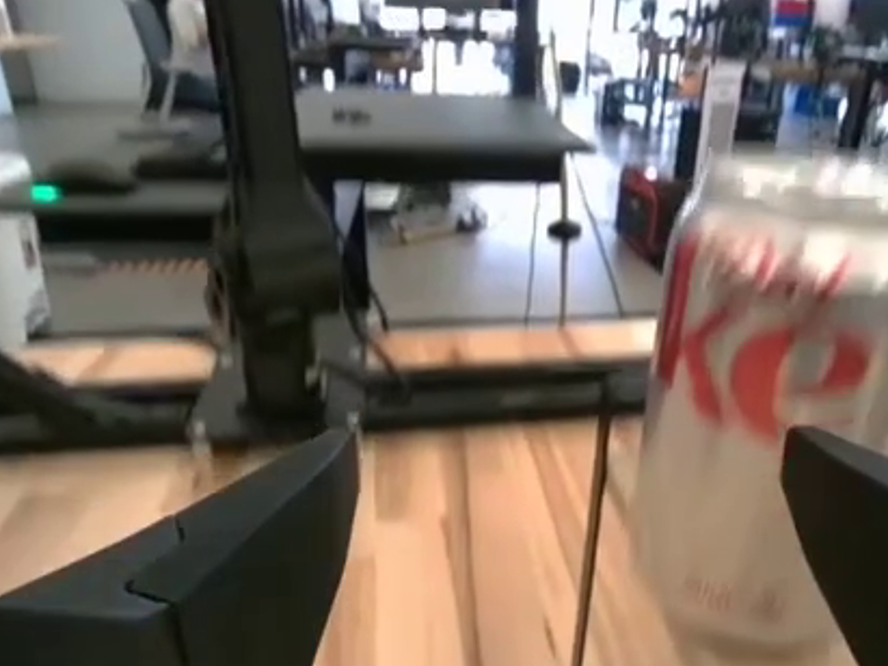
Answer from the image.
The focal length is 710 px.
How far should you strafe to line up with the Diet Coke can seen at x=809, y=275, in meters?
0.050 m right

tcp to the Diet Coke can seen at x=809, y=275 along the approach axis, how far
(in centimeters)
About 4.3 cm

